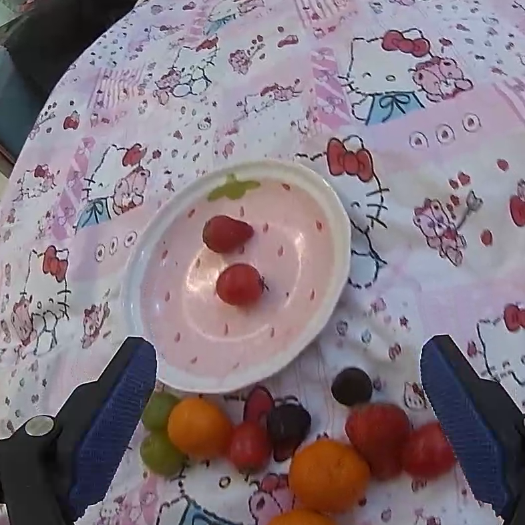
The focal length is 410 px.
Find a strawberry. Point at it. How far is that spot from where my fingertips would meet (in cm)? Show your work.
Where the fingertips would meet: at (291, 346), depth ~ 12.9 cm
Strawberry: at (226, 234), depth ~ 32.8 cm
Ahead = object depth - fingertip depth = 32.8 - 12.9 = 19.9 cm
Right of the fingertips ~ -5.0 cm
Down from the fingertips ~ -3.6 cm
Total distance = sqrt(ahead**2 + right**2 + down**2) = sqrt(19.9**2 + (-5.0)**2 + (-3.6)**2) = 20.8 cm
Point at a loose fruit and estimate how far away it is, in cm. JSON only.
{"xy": [328, 467], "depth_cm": 18.6}
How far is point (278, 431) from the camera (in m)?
0.225
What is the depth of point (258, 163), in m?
0.348
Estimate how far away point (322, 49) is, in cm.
42.0
